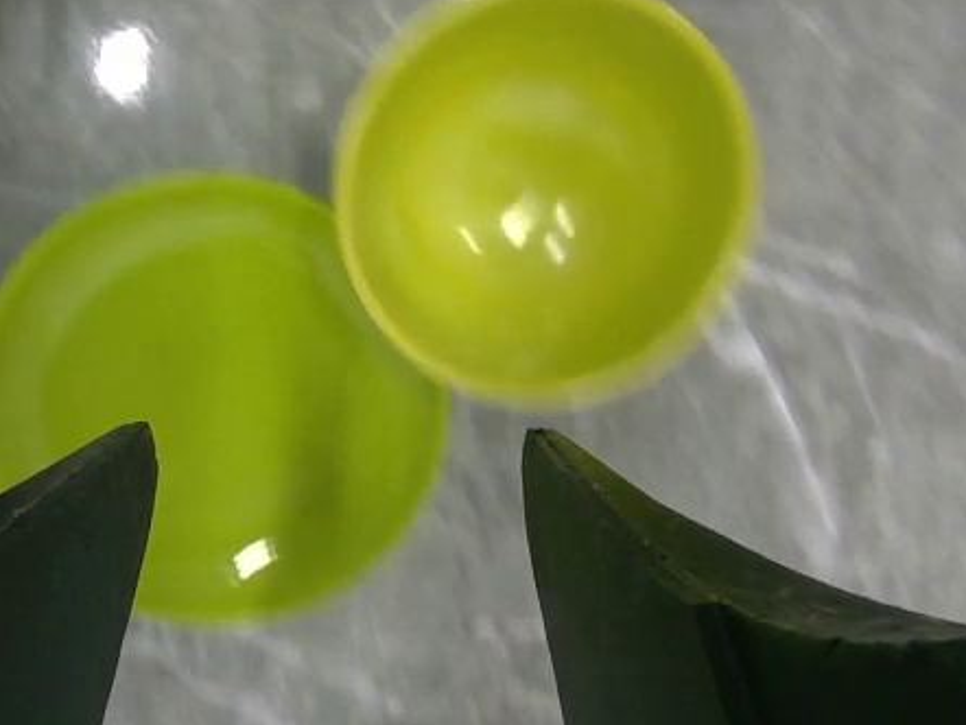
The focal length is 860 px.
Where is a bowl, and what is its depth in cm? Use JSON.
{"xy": [549, 167], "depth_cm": 25.9}
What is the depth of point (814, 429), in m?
0.308
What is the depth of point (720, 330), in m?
0.297
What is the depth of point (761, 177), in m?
0.287
